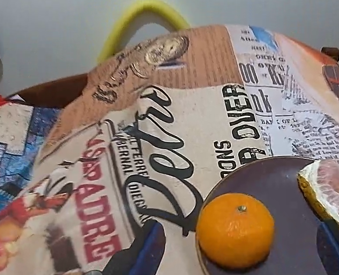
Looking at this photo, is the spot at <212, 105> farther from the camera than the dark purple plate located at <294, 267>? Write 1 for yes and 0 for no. 1
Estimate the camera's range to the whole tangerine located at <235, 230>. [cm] Around 19.5 cm.
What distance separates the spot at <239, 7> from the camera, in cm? Maybe 125.8 cm.
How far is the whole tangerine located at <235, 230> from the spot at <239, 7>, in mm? Just about 1336 mm.
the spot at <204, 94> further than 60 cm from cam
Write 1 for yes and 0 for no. 0
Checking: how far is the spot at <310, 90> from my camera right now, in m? Depth: 0.446 m.
